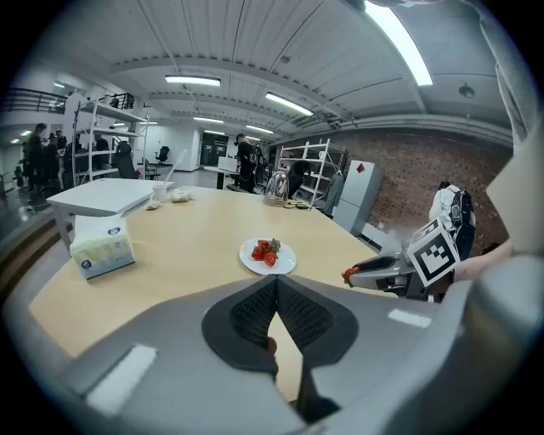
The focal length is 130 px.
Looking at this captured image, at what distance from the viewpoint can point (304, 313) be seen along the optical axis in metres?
0.072

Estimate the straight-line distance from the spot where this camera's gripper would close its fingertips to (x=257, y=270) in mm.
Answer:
180

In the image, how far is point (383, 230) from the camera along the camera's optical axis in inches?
84.38

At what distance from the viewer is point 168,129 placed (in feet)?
13.301

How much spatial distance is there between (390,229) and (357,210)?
84.3 cm

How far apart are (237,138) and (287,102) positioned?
4.537ft

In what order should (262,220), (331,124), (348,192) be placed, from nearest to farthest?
(262,220), (348,192), (331,124)

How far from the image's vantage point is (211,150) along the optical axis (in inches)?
185.30

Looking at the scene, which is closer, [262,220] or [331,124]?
[262,220]

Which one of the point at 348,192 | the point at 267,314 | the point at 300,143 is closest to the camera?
the point at 267,314

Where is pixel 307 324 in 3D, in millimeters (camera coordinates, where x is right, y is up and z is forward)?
(22, -74, 68)

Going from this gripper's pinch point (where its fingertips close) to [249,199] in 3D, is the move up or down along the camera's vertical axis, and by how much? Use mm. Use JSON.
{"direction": "up", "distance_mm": 151}

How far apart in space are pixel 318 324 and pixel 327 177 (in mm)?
3608

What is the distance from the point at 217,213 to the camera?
51.4cm

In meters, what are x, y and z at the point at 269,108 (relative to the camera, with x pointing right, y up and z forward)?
(-0.162, 3.371, 3.381)

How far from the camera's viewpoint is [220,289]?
7.9 cm

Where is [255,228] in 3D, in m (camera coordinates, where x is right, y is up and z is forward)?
(-0.070, -0.052, 0.472)

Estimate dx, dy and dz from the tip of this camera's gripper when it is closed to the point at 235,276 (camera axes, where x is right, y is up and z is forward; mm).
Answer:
(-89, -79, 140)

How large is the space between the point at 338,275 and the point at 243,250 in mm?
266

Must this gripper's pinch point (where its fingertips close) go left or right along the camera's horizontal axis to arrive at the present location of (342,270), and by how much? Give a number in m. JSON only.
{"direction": "right", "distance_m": 0.193}

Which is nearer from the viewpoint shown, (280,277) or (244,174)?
(280,277)

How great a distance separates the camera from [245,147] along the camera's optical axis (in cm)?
212.1

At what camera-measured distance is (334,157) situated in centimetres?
319.3

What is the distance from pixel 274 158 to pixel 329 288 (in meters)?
5.165

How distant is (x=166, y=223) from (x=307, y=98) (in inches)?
142.77

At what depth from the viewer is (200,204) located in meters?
0.560

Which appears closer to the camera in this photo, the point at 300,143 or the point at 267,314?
the point at 267,314
